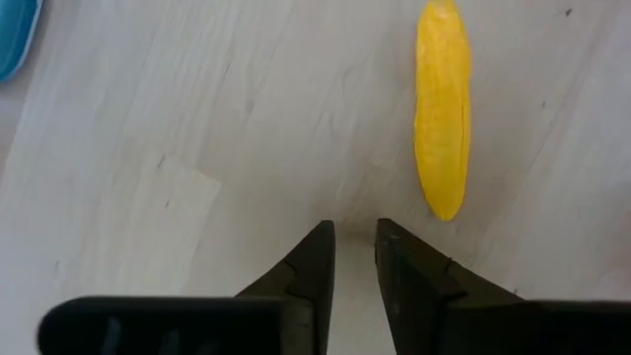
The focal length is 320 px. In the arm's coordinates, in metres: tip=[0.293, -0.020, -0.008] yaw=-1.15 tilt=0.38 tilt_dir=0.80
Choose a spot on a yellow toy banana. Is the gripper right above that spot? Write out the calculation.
Yellow toy banana: pixel (442, 108)
Going straight down, the gripper lands at: (347, 236)
Offset right in the image ~ 0.028 m
Offset up in the image ~ 0.040 m
Image right, in the arm's axes = (cos(yaw), sin(yaw)) = (cos(-1.15), sin(-1.15)) = (0.408, -0.913)
Image up, in the arm's axes = (-sin(yaw), cos(yaw)) = (0.913, 0.408)
Move = offset right * image right + offset up * image up = 0.028 * (0.408, -0.913) + 0.040 * (0.913, 0.408) = (0.048, -0.009) m
Goal = tip + move = (0.293, -0.020) + (0.048, -0.009) = (0.341, -0.029) m
Distance to move = sqrt(0.048**2 + (-0.009)**2) = 0.049 m
Lined up (within 0.02 m)? 0.049 >= 0.02, so no
